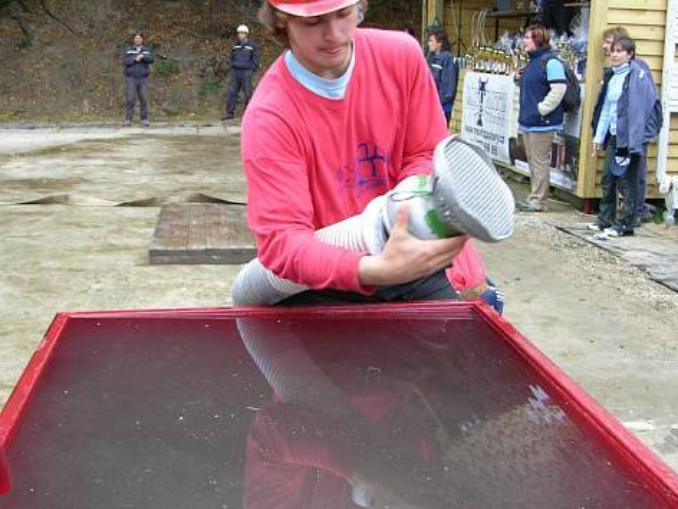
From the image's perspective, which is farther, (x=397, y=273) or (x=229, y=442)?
(x=397, y=273)

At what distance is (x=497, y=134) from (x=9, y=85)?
14.0 meters

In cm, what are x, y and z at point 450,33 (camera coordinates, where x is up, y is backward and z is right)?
(348, -1389, 175)

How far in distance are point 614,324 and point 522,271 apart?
123 centimetres

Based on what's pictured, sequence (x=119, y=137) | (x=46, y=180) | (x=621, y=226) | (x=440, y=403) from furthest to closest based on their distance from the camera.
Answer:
1. (x=119, y=137)
2. (x=46, y=180)
3. (x=621, y=226)
4. (x=440, y=403)

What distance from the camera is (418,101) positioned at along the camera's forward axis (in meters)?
2.07

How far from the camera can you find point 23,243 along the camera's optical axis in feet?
22.5

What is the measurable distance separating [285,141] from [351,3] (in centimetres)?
32

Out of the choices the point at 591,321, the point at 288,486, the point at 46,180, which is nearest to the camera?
the point at 288,486

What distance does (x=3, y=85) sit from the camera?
66.5 ft

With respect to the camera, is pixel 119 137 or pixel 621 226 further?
pixel 119 137

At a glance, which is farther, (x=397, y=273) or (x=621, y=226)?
(x=621, y=226)

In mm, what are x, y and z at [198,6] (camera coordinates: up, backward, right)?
(6535, -23026, -3695)

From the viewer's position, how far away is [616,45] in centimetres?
711

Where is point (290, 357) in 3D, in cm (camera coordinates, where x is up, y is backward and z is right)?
(-20, -173, -10)

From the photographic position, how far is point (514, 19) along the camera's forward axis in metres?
12.7

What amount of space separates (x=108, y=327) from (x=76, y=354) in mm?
190

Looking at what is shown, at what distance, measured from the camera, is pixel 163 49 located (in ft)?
70.8

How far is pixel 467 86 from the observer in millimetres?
11563

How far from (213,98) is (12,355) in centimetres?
1650

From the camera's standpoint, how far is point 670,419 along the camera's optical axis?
3797 millimetres

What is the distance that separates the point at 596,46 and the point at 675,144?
1145 mm

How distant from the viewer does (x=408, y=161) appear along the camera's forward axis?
209cm
